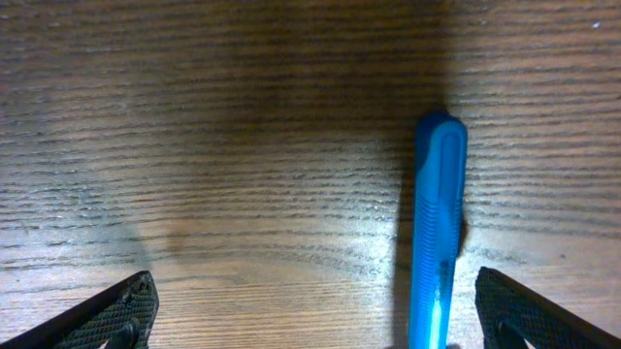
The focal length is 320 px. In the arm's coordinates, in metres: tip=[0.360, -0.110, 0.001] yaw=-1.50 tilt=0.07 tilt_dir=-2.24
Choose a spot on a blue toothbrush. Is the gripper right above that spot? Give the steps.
Blue toothbrush: at (441, 130)
Where the gripper would land: (305, 264)
Gap right in the image ~ 0.032 m
Gap up in the image ~ 0.049 m
Image right, in the arm's axes = (cos(yaw), sin(yaw)) = (cos(-1.50), sin(-1.50)) = (0.071, -0.997)
Image up, in the arm's axes = (-sin(yaw), cos(yaw)) = (0.997, 0.071)
Move = gap right * image right + gap up * image up = 0.032 * (0.071, -0.997) + 0.049 * (0.997, 0.071) = (0.051, -0.028) m
Target = tip + move = (0.360, -0.110) + (0.051, -0.028) = (0.411, -0.138) m
Distance to move = sqrt(0.051**2 + (-0.028)**2) = 0.058 m
Lined up (within 0.02 m)? 0.058 >= 0.02, so no
